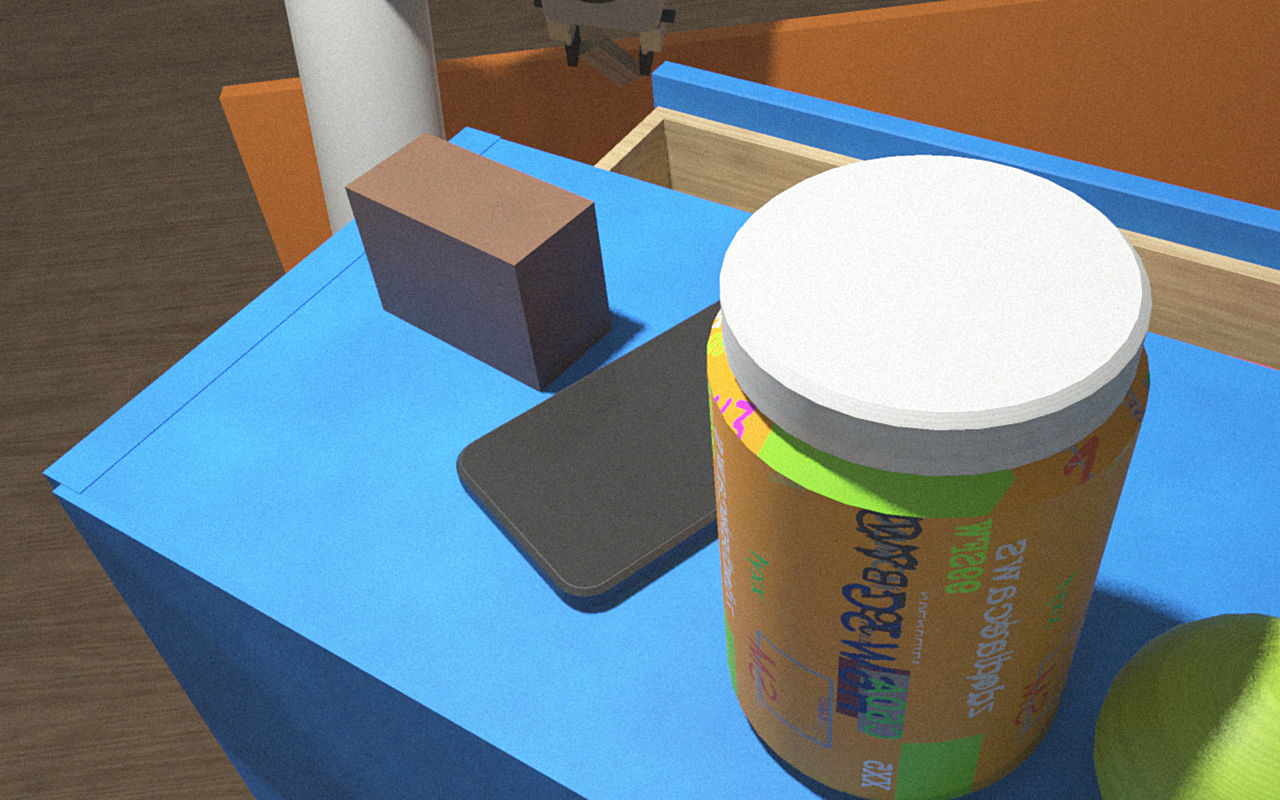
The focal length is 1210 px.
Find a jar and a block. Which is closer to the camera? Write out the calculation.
Jar: pixel (918, 463), depth ~ 19.8 cm
Block: pixel (484, 258), depth ~ 35.8 cm
Comparison: 19.8 < 35.8
Closer to the camera: jar
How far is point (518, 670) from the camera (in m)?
0.31
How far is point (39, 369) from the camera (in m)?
2.41
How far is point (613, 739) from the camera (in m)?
0.30
